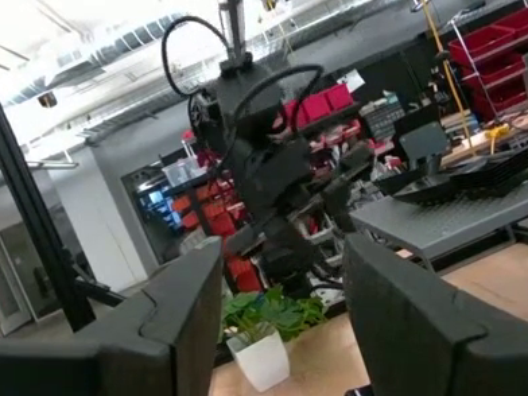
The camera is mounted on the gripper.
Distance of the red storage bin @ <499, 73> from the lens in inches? Approximately 136 inches
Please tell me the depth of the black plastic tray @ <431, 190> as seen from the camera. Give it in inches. Approximately 20 inches
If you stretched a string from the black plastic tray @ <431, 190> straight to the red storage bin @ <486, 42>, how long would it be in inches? Approximately 144 inches
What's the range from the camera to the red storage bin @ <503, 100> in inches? Approximately 135 inches
